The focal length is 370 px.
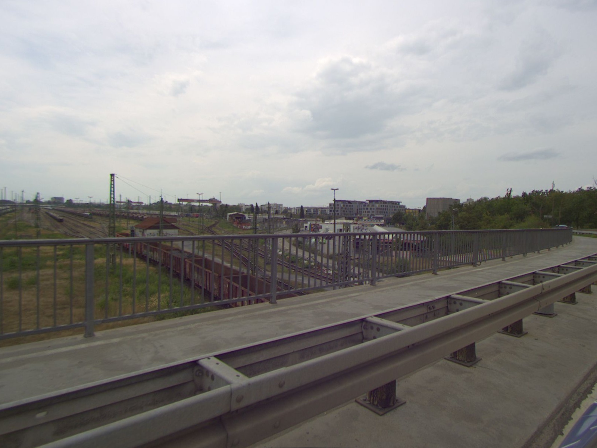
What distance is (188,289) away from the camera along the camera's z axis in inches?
1840

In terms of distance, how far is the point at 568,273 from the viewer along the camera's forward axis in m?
5.11

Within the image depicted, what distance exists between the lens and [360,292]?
39.6 metres

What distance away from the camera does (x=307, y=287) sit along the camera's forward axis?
156 feet

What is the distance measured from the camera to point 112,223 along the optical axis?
53.6m

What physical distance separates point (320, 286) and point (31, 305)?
3187cm

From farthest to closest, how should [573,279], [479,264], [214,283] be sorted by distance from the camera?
[214,283], [479,264], [573,279]

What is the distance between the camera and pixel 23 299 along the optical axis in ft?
130

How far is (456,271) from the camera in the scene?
29.0 feet

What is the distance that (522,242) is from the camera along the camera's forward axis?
12.9 m

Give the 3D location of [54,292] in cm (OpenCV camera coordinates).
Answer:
(-2793, 753, 4341)

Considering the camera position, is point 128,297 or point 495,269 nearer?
point 495,269

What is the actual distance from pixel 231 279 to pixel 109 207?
2600 cm

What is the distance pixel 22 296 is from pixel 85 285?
6918mm

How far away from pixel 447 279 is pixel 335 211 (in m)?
36.6

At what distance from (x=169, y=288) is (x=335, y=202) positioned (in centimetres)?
2100

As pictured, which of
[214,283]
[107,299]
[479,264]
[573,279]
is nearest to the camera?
[573,279]

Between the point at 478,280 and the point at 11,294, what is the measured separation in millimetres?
49635

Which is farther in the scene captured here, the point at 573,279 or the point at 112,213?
the point at 112,213

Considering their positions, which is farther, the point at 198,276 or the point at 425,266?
the point at 198,276

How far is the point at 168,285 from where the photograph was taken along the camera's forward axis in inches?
1777

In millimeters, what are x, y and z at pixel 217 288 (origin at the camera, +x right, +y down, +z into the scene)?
(-8581, 6515, 39687)

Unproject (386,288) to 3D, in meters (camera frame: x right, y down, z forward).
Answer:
(11.60, 8.11, 48.38)
